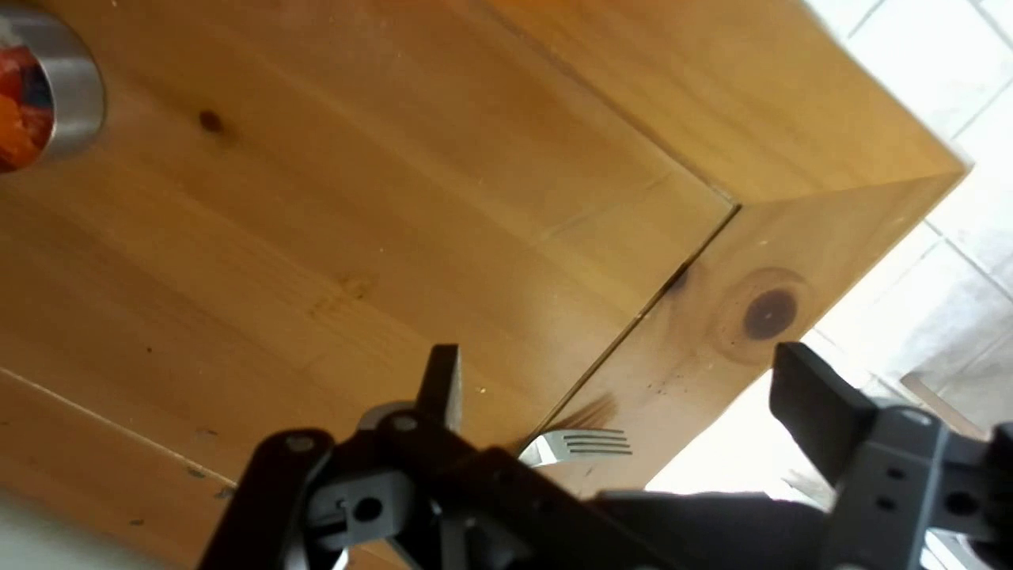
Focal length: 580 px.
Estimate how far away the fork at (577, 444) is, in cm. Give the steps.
True size ≈ 6.1 cm
Opposite edges: (522, 451), (627, 438)
Apparent size = √((627 - 522)² + (451 - 438)²) = 106 px
Depth = focal length · true size / apparent size = 580 · 6.1 / 106 = 33.4 cm
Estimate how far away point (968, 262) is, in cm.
122.9
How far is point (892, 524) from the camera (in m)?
0.08
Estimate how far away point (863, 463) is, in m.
0.09
